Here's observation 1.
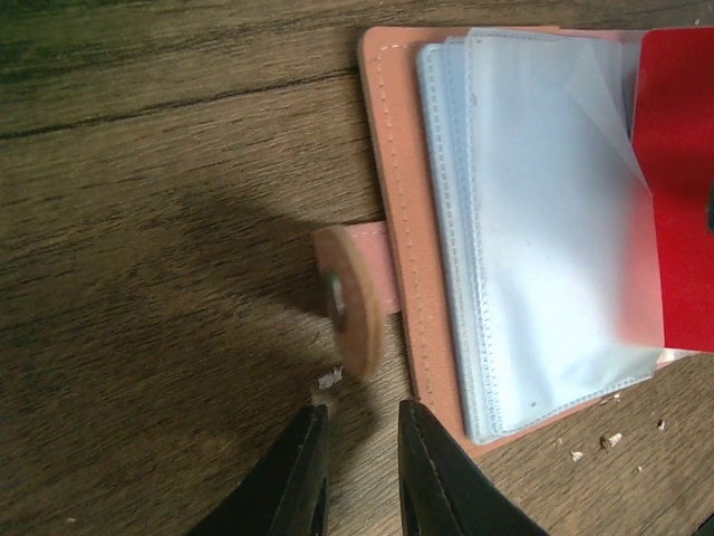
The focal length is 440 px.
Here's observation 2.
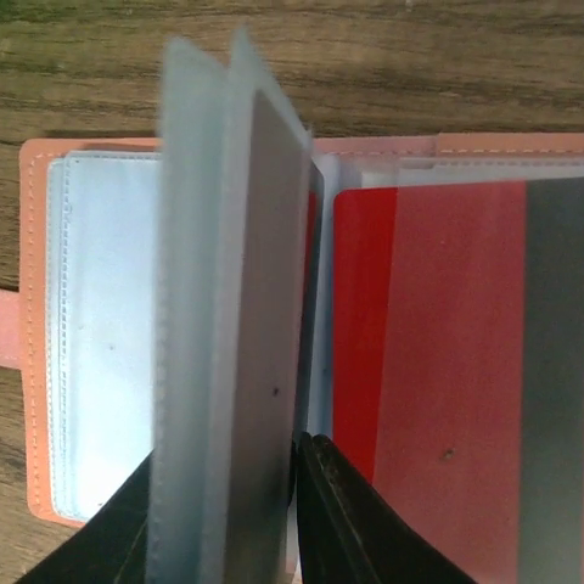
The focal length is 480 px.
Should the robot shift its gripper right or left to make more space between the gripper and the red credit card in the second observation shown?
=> left
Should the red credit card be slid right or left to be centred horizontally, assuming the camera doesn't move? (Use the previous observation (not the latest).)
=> left
